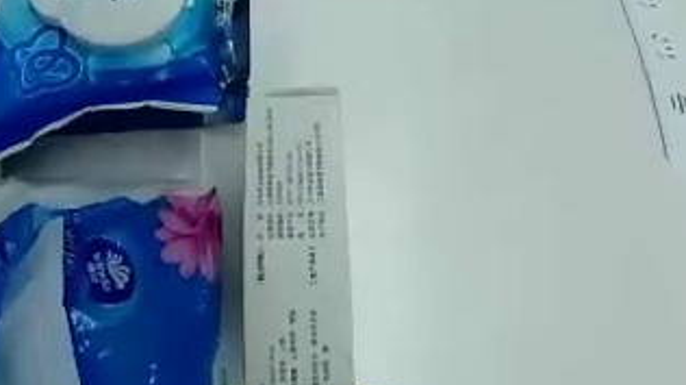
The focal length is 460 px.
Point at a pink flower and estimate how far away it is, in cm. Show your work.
Location: (192, 222)
Edge pixels: (188, 194), (188, 277)
Span in the image = 277 − 194 = 83 px
Physical span ≈ 2.7 cm
Distance from the camera = focal length × physical span / span in the image = 460 × 2.7 / 83 = 15.0 cm
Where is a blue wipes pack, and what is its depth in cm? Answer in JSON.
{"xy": [113, 22], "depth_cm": 15.9}
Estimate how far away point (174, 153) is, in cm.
18.8
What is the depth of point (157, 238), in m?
0.139
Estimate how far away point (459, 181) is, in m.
0.199
